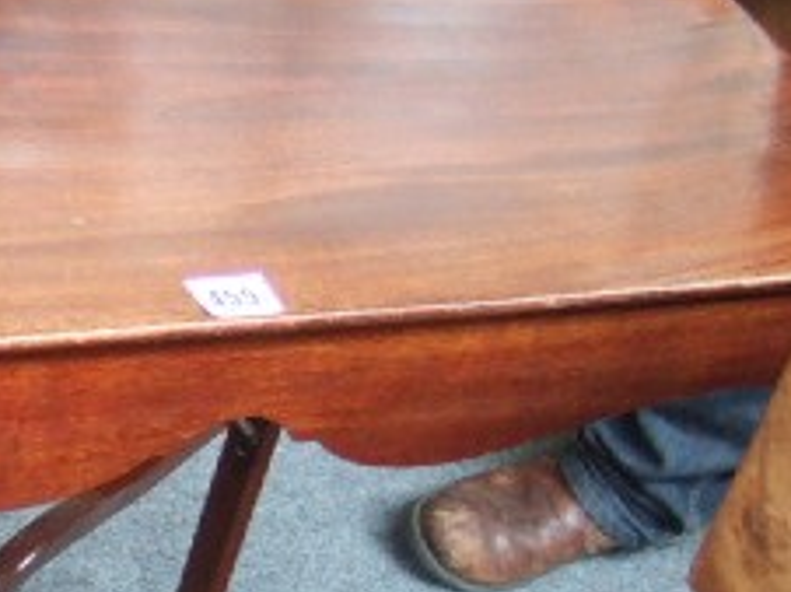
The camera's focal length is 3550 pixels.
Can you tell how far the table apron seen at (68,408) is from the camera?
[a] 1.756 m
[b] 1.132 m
a
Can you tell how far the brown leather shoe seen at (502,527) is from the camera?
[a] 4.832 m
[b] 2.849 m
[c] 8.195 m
b
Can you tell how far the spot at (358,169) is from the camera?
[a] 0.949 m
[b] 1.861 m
b
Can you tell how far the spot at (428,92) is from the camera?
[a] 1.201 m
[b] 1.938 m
b
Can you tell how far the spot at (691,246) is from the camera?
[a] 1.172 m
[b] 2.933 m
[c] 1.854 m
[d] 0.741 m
c
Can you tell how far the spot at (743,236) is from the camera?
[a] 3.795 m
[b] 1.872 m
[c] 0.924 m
b
